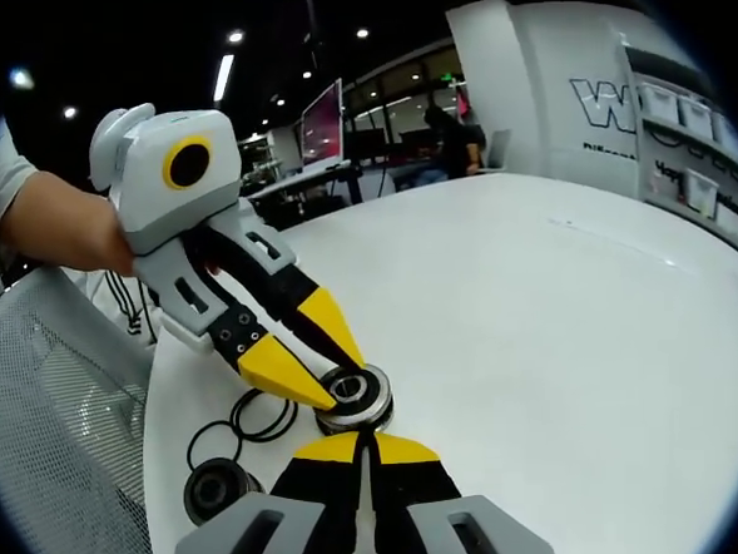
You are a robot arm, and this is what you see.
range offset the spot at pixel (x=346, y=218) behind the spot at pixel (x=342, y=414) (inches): 17.0
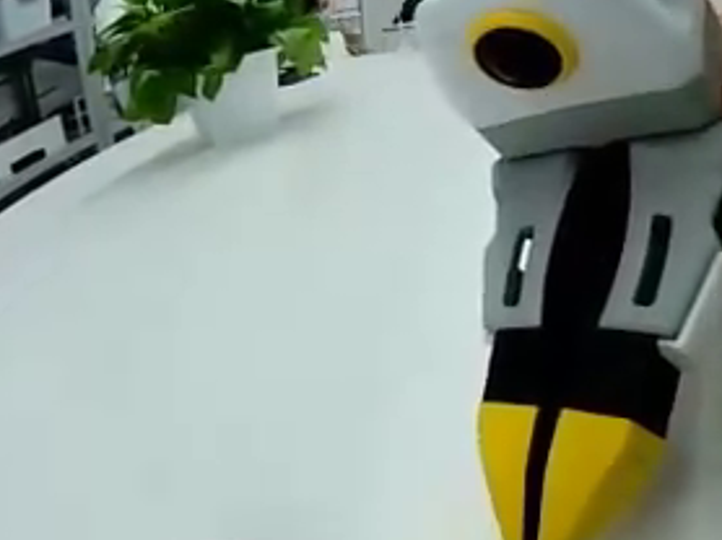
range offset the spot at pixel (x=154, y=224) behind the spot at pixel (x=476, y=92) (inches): 15.2
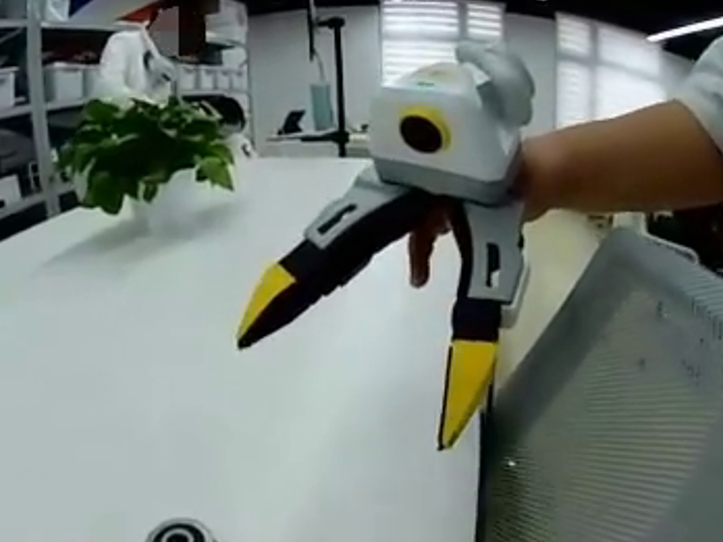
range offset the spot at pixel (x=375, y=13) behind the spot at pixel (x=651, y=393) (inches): 186.6
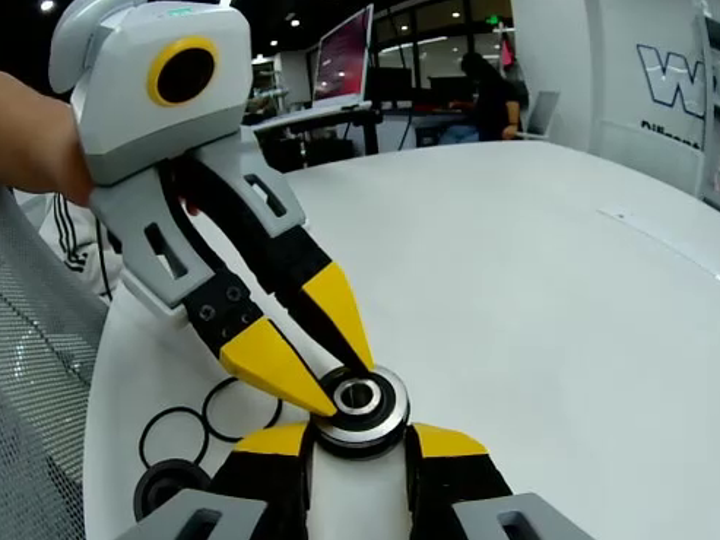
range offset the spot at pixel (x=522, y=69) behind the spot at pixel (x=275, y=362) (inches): 57.7
